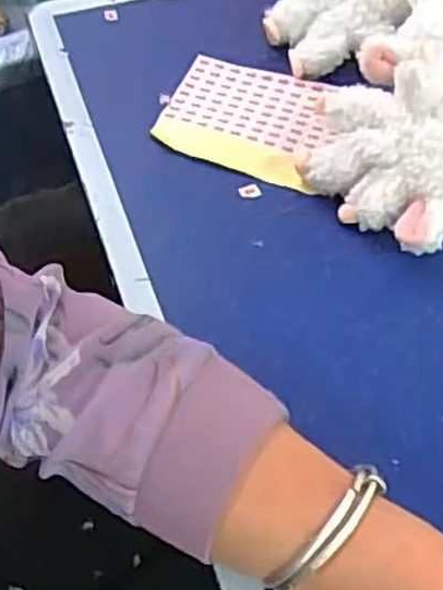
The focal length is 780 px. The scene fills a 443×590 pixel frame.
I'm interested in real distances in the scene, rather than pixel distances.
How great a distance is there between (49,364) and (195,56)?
31.0 centimetres

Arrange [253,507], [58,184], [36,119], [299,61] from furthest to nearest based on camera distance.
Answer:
1. [58,184]
2. [36,119]
3. [299,61]
4. [253,507]

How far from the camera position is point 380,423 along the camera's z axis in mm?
423

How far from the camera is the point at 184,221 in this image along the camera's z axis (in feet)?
1.631

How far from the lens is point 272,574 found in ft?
1.073

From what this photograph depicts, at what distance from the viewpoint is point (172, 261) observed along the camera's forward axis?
48.0cm

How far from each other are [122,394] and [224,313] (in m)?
0.127

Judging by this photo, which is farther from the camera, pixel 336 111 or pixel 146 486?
pixel 336 111

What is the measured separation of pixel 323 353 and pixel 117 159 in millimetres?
192

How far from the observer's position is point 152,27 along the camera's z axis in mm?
601

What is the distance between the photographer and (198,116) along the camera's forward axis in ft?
1.801

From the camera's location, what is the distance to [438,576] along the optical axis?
295mm

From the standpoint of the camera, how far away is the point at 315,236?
0.492m

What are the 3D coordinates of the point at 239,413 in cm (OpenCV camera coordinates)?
(0.7, 5.3, 35.1)

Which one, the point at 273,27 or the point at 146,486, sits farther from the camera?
the point at 273,27

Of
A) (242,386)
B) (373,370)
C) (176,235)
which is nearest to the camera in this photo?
(242,386)

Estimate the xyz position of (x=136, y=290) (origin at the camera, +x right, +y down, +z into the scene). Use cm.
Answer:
(-5.1, -0.3, 46.2)

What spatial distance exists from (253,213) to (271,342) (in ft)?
0.304

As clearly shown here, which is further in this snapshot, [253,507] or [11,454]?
[11,454]

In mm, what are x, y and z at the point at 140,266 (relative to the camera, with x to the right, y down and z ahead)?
(-49, -17, 467)

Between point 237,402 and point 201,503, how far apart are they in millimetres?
48

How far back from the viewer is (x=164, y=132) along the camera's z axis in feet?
1.749

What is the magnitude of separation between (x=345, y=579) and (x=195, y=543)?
0.233 ft
